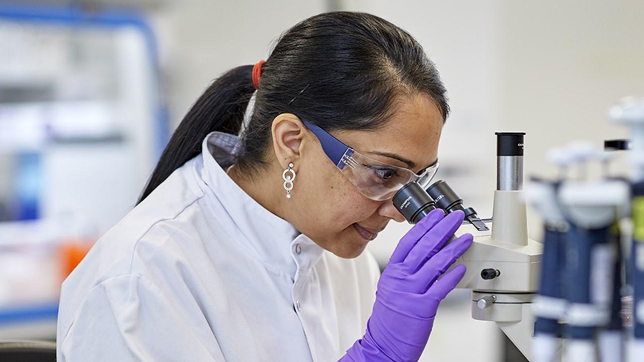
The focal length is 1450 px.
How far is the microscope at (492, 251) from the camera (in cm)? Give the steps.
Edges: (523, 132), (523, 361)
Physical span ≈ 22.2 cm
Span in pixels = 361 − 132 = 229 px
Distance from the camera = focal length × physical span / span in pixels = 1450 × 22.2 / 229 = 140.6 cm
